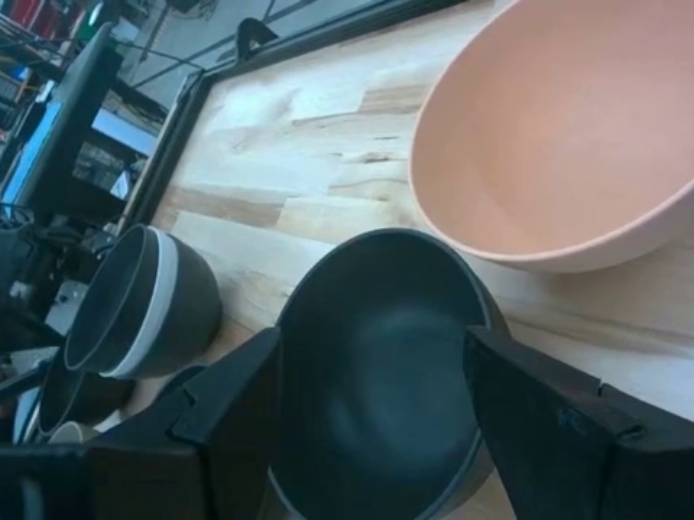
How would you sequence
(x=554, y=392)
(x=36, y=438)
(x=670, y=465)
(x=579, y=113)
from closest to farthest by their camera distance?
(x=670, y=465)
(x=554, y=392)
(x=579, y=113)
(x=36, y=438)

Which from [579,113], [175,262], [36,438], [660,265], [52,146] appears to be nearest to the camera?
[660,265]

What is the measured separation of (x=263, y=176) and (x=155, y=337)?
222 millimetres

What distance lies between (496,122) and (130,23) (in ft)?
16.80

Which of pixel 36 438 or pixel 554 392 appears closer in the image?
pixel 554 392

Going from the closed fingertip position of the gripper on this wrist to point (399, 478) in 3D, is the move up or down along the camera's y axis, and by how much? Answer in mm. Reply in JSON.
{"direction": "down", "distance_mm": 97}

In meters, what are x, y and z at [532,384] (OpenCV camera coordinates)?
(0.030, 0.020, 0.078)

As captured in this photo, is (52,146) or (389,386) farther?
(52,146)

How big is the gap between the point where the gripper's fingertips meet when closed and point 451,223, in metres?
0.14

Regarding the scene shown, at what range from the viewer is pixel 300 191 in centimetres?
46.9

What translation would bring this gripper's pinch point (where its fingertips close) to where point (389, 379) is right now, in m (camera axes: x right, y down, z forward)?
(0.020, 0.054, 0.177)

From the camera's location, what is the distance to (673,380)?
0.21 meters

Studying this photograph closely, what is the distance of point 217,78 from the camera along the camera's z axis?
766 mm

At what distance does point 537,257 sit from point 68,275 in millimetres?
726

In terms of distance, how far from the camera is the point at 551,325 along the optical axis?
250 millimetres

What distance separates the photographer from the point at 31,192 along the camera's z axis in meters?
0.99

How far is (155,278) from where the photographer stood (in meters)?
0.41

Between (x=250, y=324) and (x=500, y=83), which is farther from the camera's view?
(x=250, y=324)

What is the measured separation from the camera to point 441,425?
25.6 centimetres

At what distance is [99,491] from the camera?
3.6 cm

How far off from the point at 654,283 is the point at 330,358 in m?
0.18

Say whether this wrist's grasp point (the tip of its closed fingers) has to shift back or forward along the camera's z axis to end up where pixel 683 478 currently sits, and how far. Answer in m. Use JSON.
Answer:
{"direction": "back", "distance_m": 0.059}

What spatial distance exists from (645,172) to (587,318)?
81mm

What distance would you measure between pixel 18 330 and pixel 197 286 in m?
0.26

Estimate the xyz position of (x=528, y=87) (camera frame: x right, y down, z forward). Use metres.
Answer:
(0.101, -0.097, 0.266)

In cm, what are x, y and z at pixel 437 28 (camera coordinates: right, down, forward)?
(7.9, -20.3, 41.3)

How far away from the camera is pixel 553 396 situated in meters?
0.07
